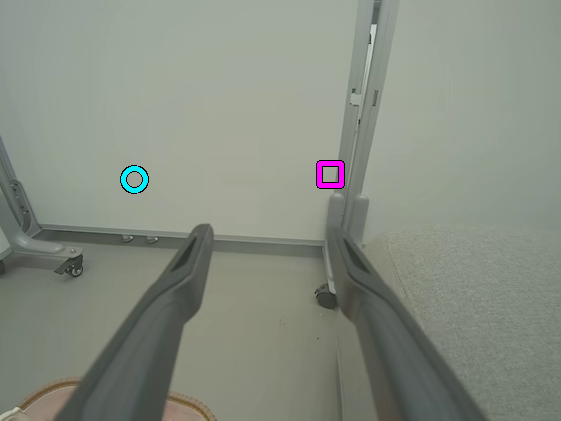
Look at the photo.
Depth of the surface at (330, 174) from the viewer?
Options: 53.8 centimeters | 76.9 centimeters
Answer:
76.9 centimeters
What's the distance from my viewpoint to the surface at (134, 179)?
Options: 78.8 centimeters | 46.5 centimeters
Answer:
78.8 centimeters
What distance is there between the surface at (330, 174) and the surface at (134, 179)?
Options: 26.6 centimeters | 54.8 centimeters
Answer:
54.8 centimeters
